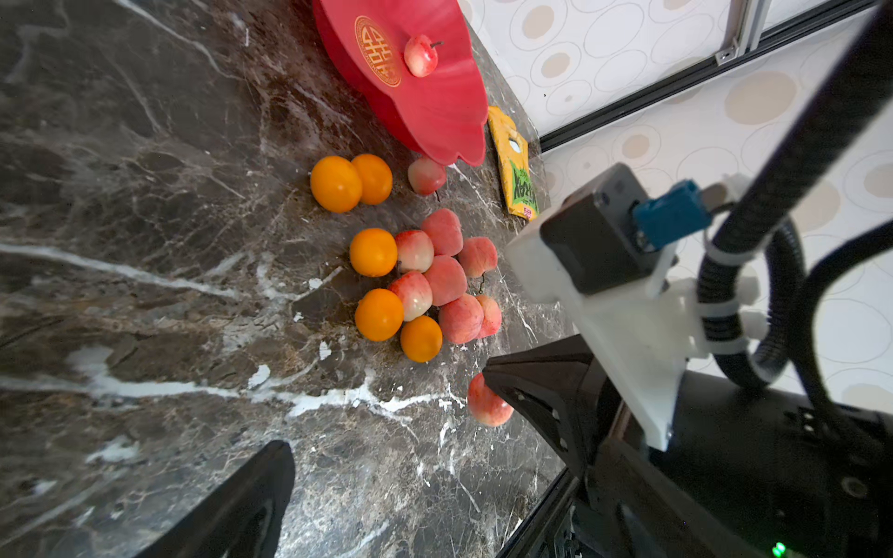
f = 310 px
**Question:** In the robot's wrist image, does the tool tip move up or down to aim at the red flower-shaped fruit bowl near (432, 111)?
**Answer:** up

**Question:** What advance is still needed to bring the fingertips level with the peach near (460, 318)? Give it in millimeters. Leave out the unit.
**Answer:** 164

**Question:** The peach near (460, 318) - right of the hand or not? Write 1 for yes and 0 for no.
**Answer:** 1

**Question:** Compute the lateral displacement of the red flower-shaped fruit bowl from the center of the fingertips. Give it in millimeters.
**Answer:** 10 to the left

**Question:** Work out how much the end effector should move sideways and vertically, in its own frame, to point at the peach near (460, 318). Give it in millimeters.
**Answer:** 16 to the right and 63 down

